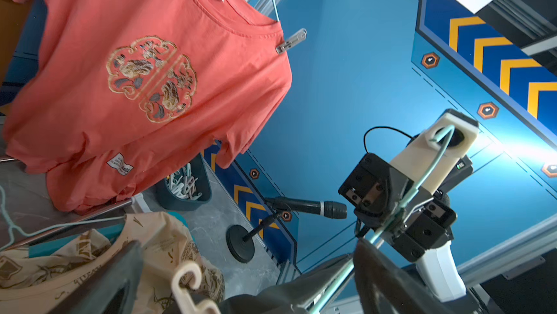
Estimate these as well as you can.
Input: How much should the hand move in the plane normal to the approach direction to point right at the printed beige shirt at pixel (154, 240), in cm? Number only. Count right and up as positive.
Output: -18.9, -29.2
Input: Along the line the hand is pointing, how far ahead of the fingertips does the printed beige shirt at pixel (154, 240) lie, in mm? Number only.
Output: 227
